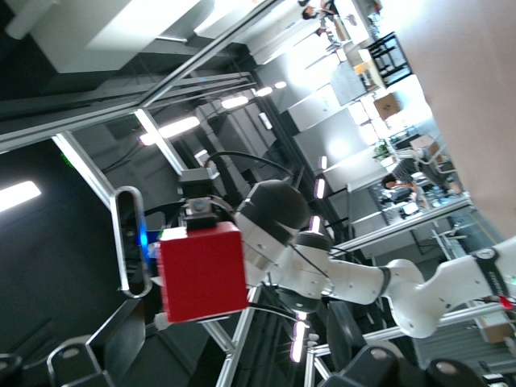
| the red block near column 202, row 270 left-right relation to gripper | Left. |
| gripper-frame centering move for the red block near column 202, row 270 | Left by 4.3 cm, down by 2.9 cm. |
